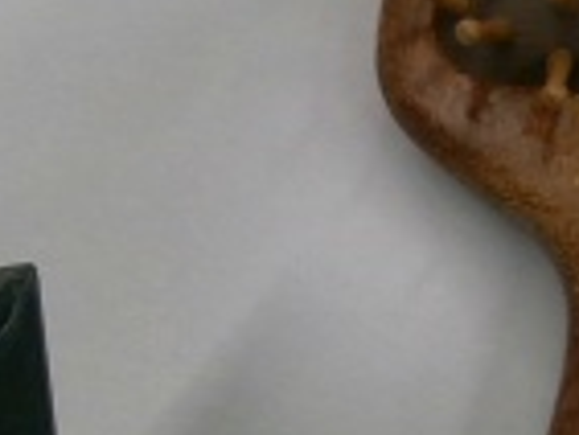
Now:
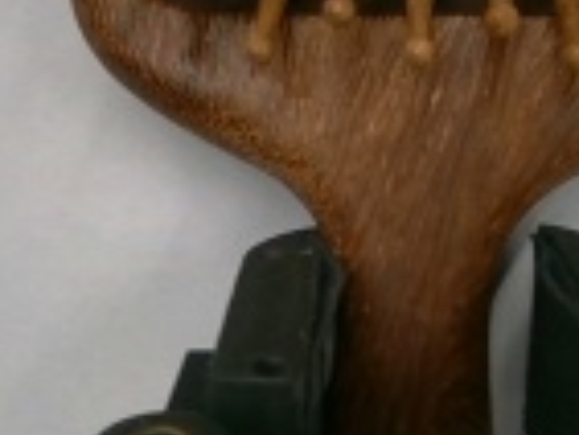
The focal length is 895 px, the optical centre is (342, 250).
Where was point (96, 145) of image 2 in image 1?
[357, 198]
